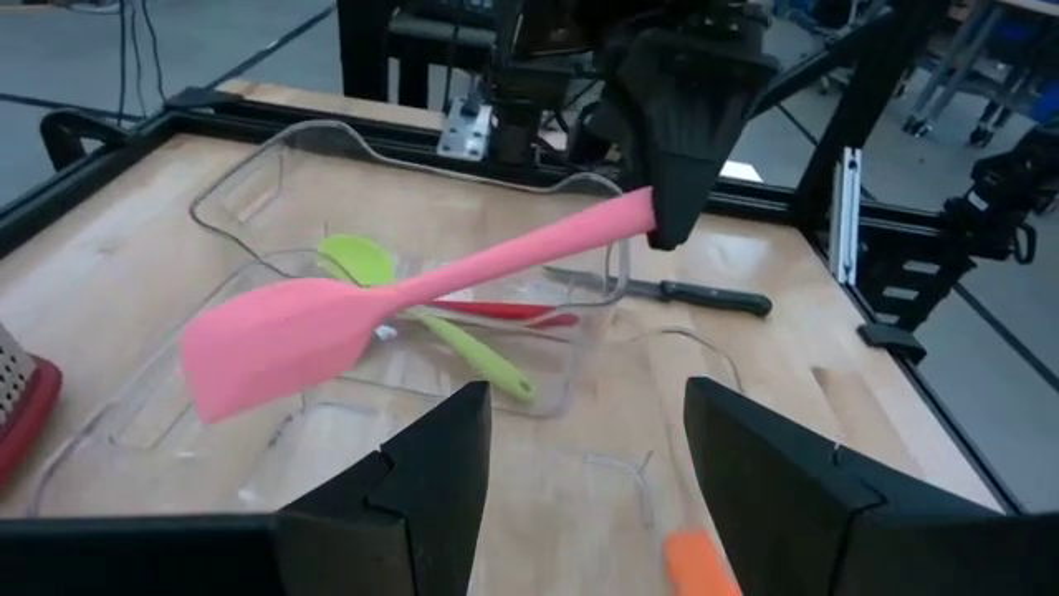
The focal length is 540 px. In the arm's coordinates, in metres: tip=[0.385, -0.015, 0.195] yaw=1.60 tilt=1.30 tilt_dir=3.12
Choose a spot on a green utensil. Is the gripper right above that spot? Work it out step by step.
Green utensil: at (361, 257)
Where the gripper would land: below the image
Gap right in the image ≈ -0.121 m
Gap up in the image ≈ 0.283 m
Image right, in the arm's axes = (cos(yaw), sin(yaw)) = (cos(1.60), sin(1.60)) = (-0.029, 1.000)
Image up, in the arm's axes = (-sin(yaw), cos(yaw)) = (-1.000, -0.029)
Move = gap right × image right + gap up × image up = -0.121 × (-0.029, 1.000) + 0.283 × (-1.000, -0.029) = (-0.279, -0.129) m
Target = tip + move = (0.385, -0.015) + (-0.279, -0.129) = (0.106, -0.144) m
Distance to move = √((-0.279)² + (-0.129)²) = 0.307 m
Lined up (within 0.02 m)? 0.307 ≥ 0.02, so no
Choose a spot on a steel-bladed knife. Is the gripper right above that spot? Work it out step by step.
Steel-bladed knife: at (707, 297)
Where the gripper would land: below the image
Gap right in the image ≈ 0.182 m
Gap up in the image ≈ 0.331 m
Image right, in the arm's axes = (cos(yaw), sin(yaw)) = (cos(1.60), sin(1.60)) = (-0.029, 1.000)
Image up, in the arm's axes = (-sin(yaw), cos(yaw)) = (-1.000, -0.029)
Move = gap right × image right + gap up × image up = 0.182 × (-0.029, 1.000) + 0.331 × (-1.000, -0.029) = (-0.336, 0.172) m
Target = tip + move = (0.385, -0.015) + (-0.336, 0.172) = (0.049, 0.157) m
Distance to move = √((-0.336)² + 0.172²) = 0.377 m
Lined up (within 0.02 m)? 0.377 ≥ 0.02, so no
